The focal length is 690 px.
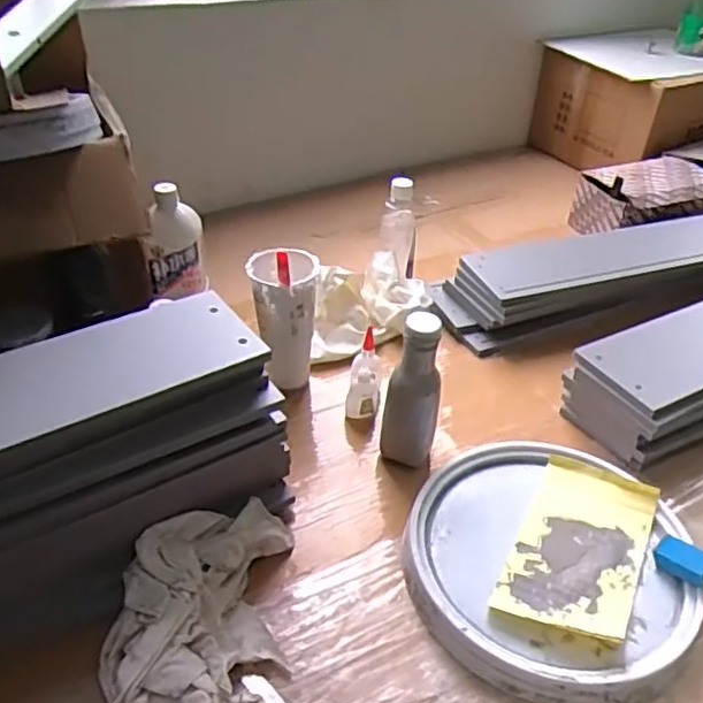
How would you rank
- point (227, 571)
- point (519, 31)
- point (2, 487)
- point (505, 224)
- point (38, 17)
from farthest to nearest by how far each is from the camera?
point (519, 31)
point (505, 224)
point (38, 17)
point (227, 571)
point (2, 487)

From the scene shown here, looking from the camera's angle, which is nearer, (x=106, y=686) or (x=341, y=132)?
(x=106, y=686)

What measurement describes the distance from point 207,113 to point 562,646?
1.025m

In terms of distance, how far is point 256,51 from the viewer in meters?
1.295

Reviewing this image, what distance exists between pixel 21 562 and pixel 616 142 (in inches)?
54.02

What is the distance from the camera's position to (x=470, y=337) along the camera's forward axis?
1.021m

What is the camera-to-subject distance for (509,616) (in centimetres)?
64.9

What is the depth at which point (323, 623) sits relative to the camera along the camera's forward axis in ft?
2.157

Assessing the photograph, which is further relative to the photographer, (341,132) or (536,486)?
(341,132)

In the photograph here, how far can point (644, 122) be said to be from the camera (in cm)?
141.0

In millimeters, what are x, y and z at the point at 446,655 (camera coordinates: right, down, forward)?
(89, 283, 637)

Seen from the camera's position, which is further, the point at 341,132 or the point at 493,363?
the point at 341,132

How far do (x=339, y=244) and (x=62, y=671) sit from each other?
0.829 m

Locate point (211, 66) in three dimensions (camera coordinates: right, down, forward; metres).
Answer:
(-0.248, -0.504, 1.230)

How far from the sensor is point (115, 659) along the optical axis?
1.918 feet

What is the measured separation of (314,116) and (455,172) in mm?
346

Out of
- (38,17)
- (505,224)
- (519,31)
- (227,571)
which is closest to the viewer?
(227,571)

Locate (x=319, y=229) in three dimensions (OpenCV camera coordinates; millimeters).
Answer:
(-60, -226, 1282)

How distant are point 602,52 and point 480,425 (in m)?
1.005

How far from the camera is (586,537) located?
72.7 centimetres

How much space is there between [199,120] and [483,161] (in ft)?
2.250

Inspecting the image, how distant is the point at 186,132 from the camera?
3.923 feet

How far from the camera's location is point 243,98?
129.4cm
